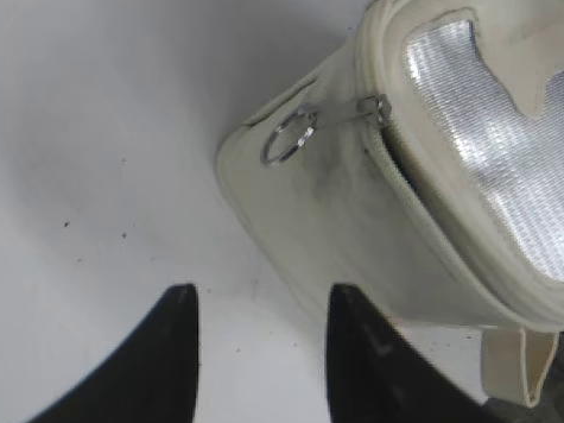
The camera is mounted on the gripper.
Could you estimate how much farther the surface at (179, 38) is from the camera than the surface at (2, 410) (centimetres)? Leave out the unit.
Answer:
5.3
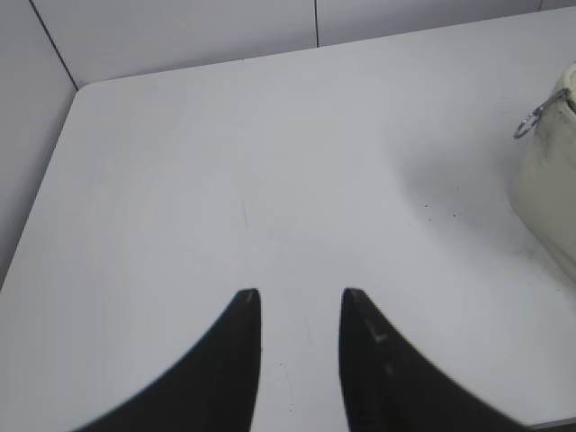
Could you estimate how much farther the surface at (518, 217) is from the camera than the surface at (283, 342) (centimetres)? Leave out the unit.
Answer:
7.8
